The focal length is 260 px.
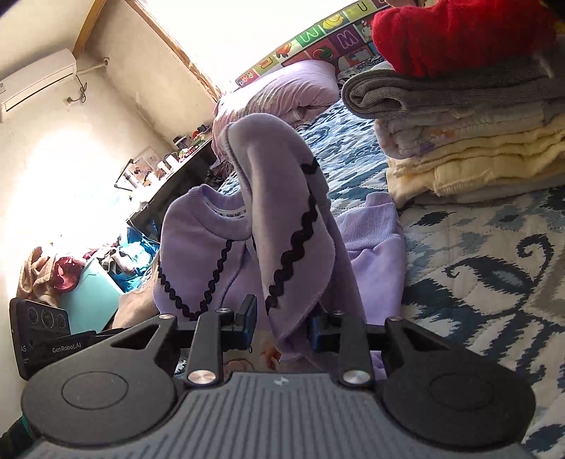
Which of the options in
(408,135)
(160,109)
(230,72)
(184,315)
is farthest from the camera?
(160,109)

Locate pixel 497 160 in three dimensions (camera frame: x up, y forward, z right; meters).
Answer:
(0.077, 0.184, 0.215)

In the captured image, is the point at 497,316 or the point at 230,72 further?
the point at 230,72

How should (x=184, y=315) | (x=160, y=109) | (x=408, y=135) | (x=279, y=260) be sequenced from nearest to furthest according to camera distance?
(x=279, y=260) → (x=184, y=315) → (x=408, y=135) → (x=160, y=109)

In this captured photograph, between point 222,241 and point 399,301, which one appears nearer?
point 222,241

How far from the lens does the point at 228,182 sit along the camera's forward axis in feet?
3.67

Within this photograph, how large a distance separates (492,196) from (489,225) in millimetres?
38

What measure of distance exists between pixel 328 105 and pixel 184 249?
1.08 m

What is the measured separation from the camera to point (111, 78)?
175.6cm

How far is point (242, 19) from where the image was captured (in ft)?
4.14

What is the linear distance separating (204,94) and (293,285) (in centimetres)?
202.7

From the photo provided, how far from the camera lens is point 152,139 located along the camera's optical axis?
80.59 inches

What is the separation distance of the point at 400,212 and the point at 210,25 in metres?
1.87

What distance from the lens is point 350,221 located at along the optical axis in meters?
0.30

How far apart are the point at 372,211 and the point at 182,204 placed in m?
0.21

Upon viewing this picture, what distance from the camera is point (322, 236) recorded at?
0.10m

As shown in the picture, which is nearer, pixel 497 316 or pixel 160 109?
pixel 497 316

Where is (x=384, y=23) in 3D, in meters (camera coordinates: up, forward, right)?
(0.193, 0.162, 0.094)

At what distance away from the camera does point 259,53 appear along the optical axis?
1415 mm

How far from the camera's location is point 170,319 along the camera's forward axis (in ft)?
0.28

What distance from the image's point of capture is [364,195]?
0.37 meters

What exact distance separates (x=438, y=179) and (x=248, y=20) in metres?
1.74

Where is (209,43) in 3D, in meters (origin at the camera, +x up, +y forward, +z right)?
(1.378, 1.433, -0.494)
